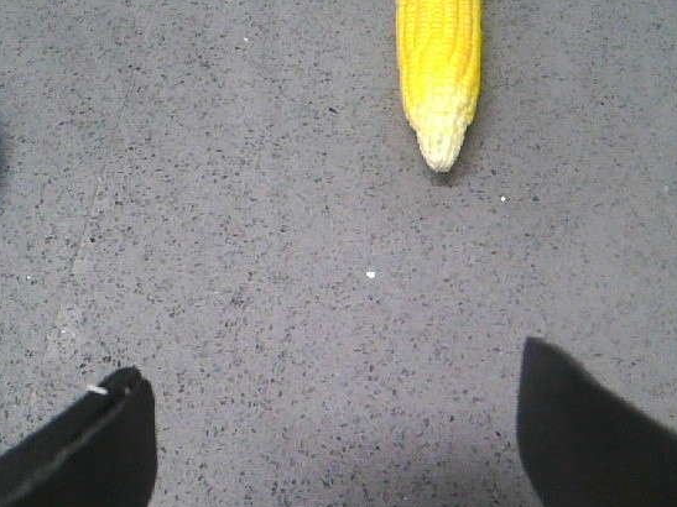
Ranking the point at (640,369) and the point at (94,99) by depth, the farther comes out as the point at (94,99).
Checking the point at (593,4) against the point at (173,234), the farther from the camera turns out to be the point at (593,4).
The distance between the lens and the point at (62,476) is 3.2 inches.
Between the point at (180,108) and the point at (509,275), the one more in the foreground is the point at (509,275).
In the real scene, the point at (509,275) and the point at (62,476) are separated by 10.2 inches, point to point.
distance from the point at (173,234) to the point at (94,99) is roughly 4.3 inches
